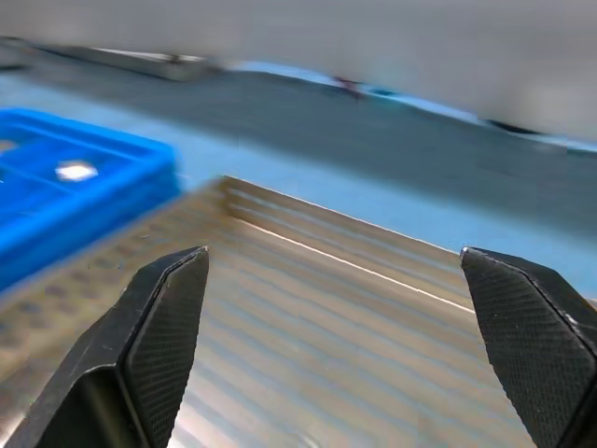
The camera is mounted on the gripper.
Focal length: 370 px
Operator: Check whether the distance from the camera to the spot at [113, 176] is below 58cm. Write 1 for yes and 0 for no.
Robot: 1
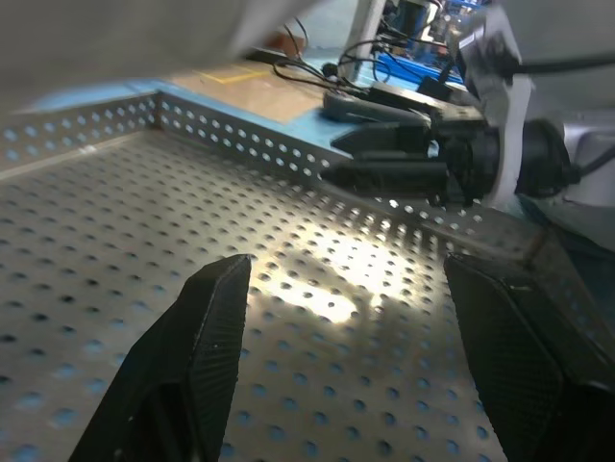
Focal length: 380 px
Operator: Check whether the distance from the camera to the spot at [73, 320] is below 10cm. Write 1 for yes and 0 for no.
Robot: 0
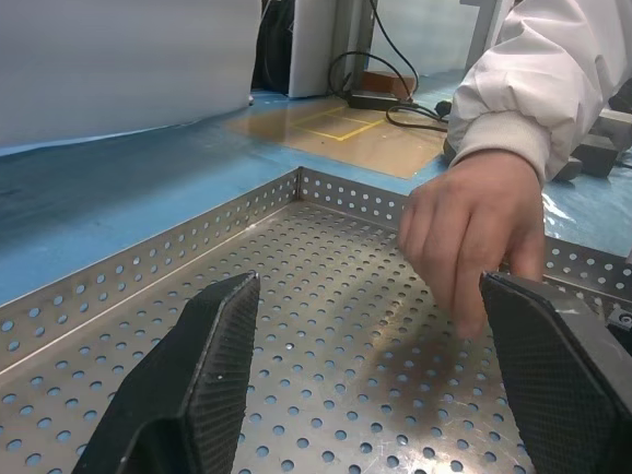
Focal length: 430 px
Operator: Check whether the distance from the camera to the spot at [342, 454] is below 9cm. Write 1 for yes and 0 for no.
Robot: 0
